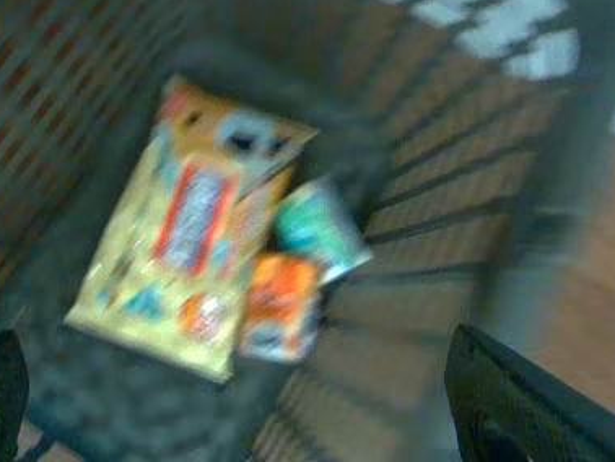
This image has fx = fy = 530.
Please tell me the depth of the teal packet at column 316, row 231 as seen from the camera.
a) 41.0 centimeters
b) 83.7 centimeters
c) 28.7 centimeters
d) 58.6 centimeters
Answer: a
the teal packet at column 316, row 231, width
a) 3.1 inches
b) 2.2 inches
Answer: b
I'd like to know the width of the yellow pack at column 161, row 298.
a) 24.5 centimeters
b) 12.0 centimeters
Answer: b
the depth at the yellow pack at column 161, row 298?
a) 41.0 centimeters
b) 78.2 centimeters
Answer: a
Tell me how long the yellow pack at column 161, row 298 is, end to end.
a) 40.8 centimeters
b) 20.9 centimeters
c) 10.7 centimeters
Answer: b
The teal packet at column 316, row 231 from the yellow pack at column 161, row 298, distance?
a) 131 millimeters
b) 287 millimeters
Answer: a
